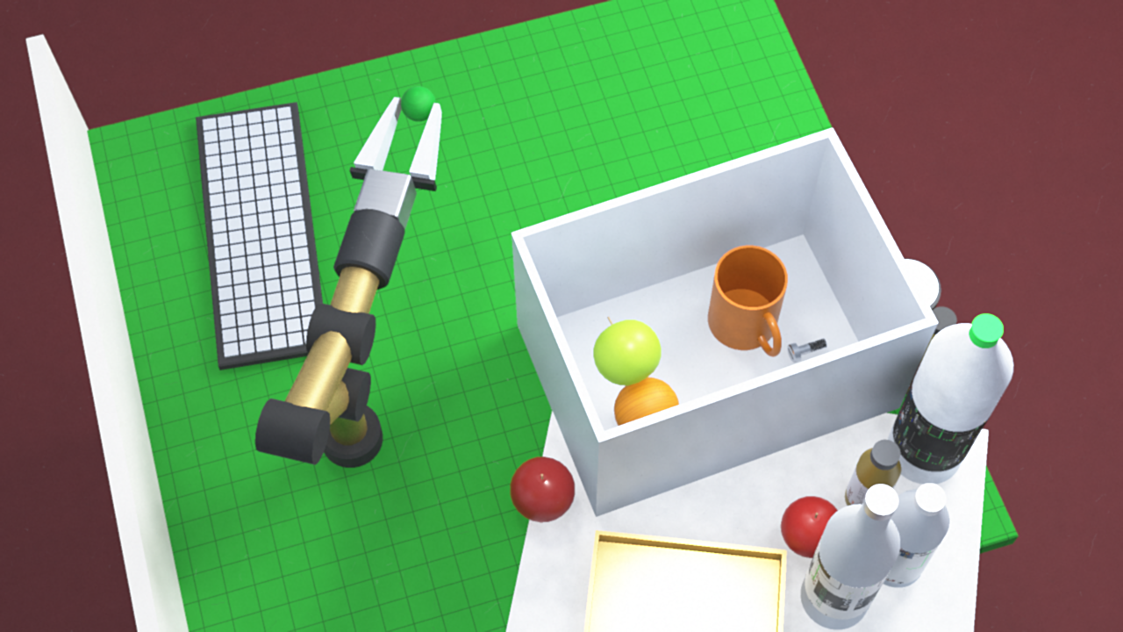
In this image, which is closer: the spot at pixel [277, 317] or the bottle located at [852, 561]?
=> The bottle located at [852, 561]
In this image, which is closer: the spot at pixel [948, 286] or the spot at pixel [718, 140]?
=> The spot at pixel [718, 140]
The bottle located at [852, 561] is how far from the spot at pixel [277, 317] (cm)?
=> About 75 cm
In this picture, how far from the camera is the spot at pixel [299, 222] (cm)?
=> About 198 cm
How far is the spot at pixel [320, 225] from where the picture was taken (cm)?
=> About 199 cm
